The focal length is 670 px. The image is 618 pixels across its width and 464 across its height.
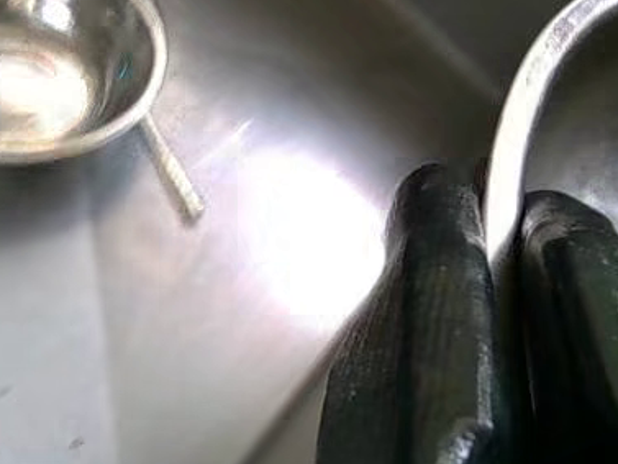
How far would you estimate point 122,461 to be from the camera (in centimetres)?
32.2

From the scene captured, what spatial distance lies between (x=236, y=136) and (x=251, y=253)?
7.7 cm

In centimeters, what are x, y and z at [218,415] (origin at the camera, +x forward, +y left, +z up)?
(34.0, 4.3, -8.8)

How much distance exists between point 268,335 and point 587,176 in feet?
0.814

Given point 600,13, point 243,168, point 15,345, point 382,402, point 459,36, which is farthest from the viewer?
point 459,36

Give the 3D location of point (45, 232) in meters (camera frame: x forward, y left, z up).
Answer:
(0.355, 0.132, 0.001)

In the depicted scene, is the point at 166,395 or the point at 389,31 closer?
the point at 166,395

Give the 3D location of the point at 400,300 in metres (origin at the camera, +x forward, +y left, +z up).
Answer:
(0.066, -0.009, -0.007)

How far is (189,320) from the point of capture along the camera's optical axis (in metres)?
0.356

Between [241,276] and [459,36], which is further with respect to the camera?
[459,36]

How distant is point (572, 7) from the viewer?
0.111 metres

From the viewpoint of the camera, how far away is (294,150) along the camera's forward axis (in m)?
0.420

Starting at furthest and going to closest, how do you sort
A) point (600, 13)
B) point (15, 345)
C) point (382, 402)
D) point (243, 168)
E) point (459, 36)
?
point (459, 36) → point (243, 168) → point (15, 345) → point (600, 13) → point (382, 402)

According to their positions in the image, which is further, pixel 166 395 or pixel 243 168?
pixel 243 168

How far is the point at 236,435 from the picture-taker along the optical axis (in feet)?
1.111

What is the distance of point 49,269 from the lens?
1.136ft

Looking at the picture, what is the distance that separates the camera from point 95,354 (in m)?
0.336

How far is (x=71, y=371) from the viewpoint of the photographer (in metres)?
0.330

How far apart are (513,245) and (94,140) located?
0.920 ft

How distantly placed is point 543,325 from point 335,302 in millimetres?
314

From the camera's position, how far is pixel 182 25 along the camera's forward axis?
1.430ft

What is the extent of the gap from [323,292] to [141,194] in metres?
0.114
